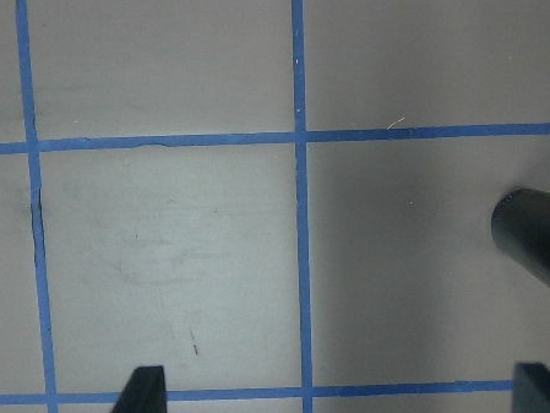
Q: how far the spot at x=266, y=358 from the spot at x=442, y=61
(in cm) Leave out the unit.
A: 31.5
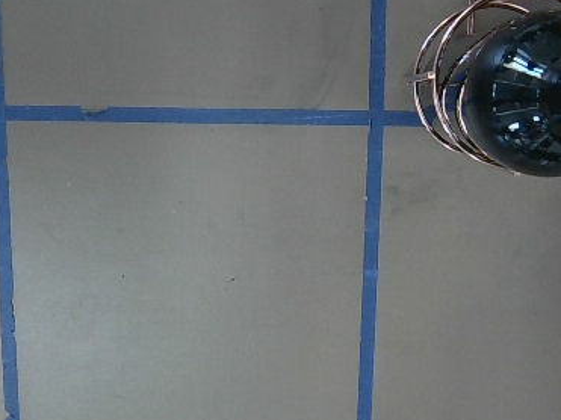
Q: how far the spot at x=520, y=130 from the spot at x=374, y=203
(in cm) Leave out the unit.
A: 18.9
